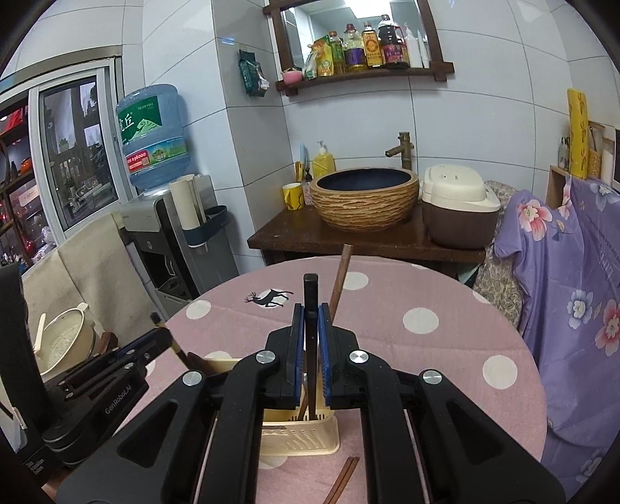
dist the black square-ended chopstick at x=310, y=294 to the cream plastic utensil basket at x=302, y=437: 16 cm.
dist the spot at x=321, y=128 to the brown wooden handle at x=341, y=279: 98 cm.
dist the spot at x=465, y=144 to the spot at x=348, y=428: 105 cm.
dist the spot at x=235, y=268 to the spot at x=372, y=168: 74 cm.
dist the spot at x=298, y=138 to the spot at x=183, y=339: 97 cm.
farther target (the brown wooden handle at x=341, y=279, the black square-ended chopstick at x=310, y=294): The brown wooden handle.
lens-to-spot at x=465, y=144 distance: 78 cm.
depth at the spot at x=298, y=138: 105 cm.
